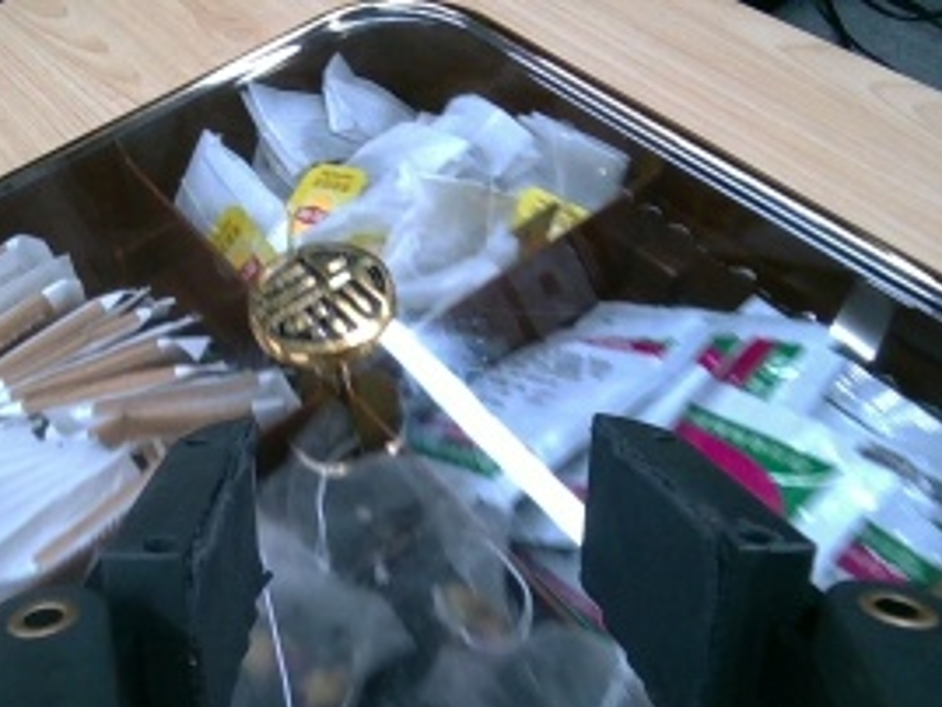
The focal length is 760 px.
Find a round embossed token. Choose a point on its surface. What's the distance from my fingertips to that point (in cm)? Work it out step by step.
Where the fingertips would meet: at (419, 464), depth ≈ 11.2 cm
Round embossed token: at (320, 306), depth ≈ 16.7 cm
Ahead = object depth − fingertip depth = 16.7 − 11.2 = 5.5 cm
Right of the fingertips ≈ -1.7 cm
Down from the fingertips ≈ -3.1 cm
Straight-line distance = √(ahead² + right² + down²) = √(5.5² + (-1.7)² + (-3.1)²) = 6.5 cm
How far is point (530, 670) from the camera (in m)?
0.149
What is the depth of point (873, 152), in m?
0.298
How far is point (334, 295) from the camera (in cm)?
16.8
